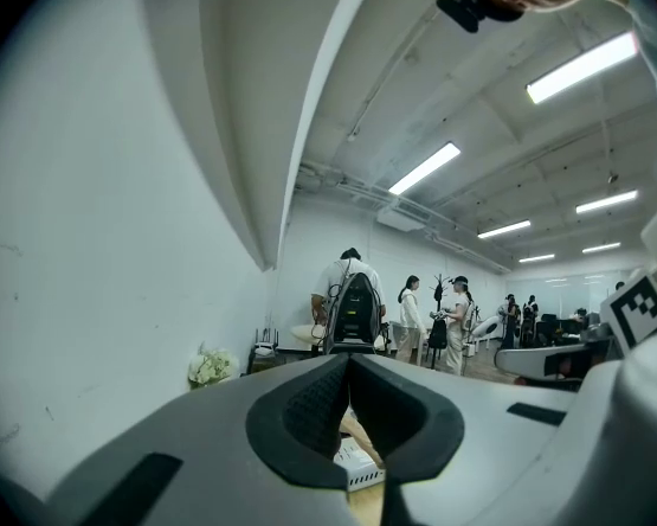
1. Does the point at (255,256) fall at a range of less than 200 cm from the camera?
Yes.
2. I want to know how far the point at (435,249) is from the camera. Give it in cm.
405
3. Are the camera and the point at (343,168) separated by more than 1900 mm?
Yes.
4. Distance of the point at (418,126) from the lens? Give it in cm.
167
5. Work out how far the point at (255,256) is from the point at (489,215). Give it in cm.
493
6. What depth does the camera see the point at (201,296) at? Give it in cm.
44
